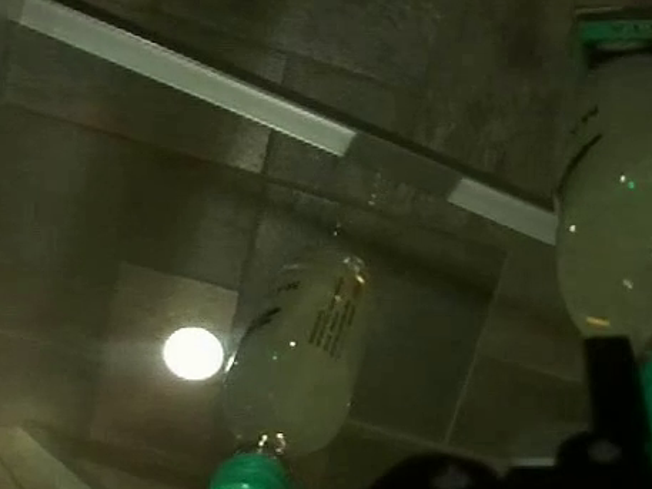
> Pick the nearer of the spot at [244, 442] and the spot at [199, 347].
the spot at [244, 442]
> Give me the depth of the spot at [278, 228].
50.7 cm
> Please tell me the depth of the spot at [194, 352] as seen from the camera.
54.9 cm
